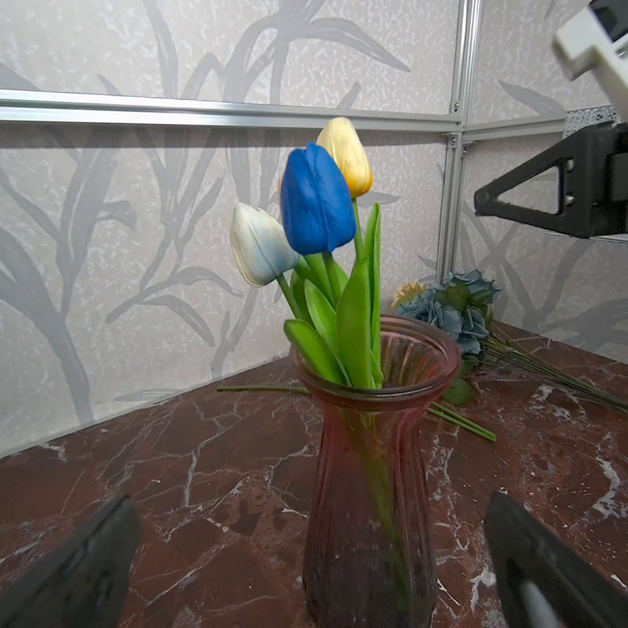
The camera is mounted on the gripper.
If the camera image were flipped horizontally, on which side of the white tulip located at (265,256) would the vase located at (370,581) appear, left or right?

Left.

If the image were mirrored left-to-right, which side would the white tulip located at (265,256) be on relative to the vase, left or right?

Right.

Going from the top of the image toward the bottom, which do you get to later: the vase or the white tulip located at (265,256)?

The vase.

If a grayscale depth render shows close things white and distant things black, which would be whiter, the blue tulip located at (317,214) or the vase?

The blue tulip.

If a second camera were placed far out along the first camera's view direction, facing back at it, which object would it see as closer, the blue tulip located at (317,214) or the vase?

The vase.

